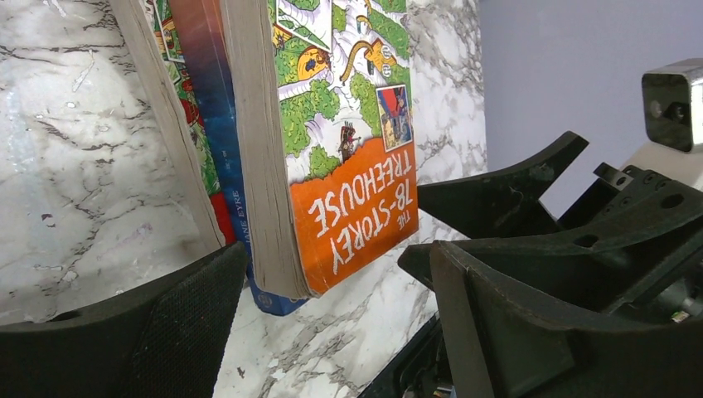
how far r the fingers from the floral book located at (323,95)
about 7 cm
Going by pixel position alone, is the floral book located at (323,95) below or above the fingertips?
above
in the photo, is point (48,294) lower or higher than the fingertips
lower
